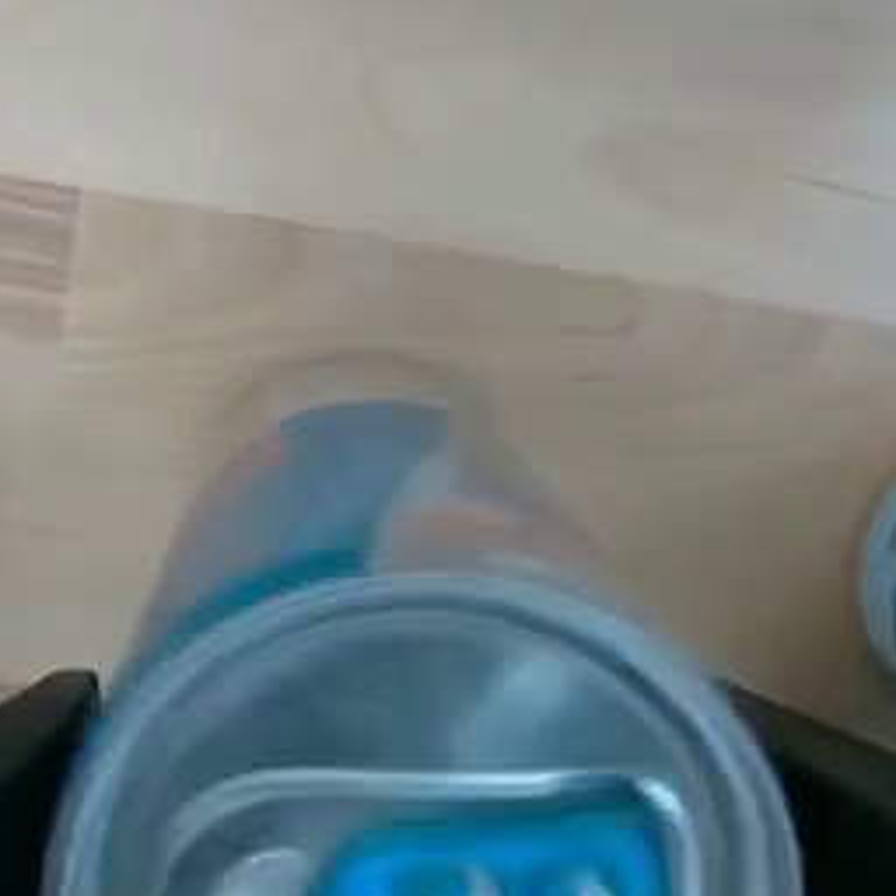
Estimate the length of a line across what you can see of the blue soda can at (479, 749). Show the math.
Real size ≈ 4.8 cm
Edge pixels: (94, 745), (759, 752)
Apparent size = √((759 - 94)² + (752 - 745)²) = 665 px
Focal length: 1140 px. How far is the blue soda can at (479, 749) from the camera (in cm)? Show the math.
Distance from the camera = focal length × real size / apparent size = 1140 × 4.8 / 665 = 8.2 cm
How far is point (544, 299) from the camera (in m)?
0.20
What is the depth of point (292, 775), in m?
0.08
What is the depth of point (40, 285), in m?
0.20
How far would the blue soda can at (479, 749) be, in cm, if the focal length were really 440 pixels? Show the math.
Distance from the camera = focal length × real size / apparent size = 440 × 4.8 / 665 = 3.2 cm
